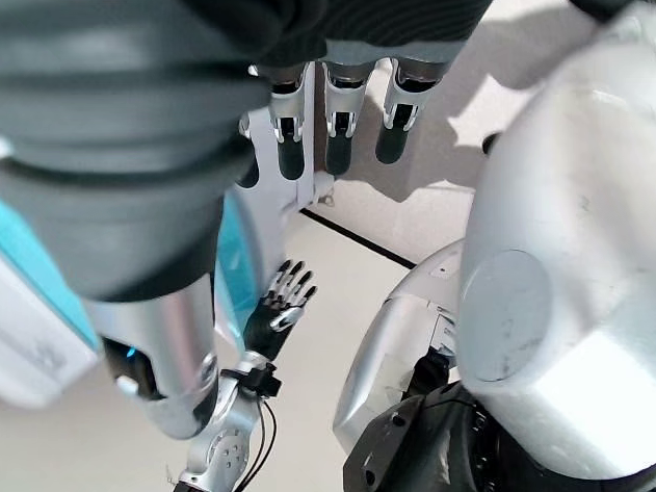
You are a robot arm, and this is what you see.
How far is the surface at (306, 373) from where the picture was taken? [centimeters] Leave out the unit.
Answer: 81.6
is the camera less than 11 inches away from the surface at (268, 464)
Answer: No.
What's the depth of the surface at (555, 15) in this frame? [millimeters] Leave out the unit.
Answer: 559
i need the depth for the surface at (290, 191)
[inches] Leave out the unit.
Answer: 34.1
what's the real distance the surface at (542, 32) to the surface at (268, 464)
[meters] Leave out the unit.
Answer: 0.992
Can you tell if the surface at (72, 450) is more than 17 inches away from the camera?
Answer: Yes.
